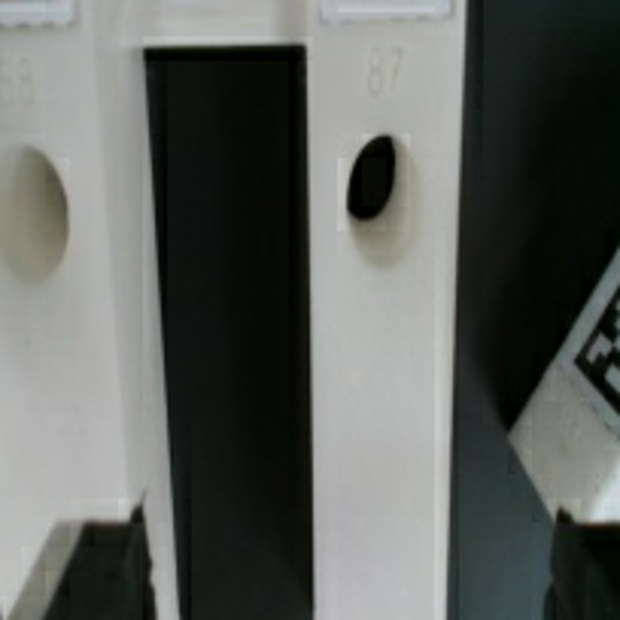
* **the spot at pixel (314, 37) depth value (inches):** 3.8
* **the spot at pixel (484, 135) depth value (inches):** 5.0
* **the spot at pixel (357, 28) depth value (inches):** 3.8
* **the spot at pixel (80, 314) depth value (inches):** 4.0
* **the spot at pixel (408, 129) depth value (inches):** 3.9
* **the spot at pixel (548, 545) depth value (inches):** 5.7
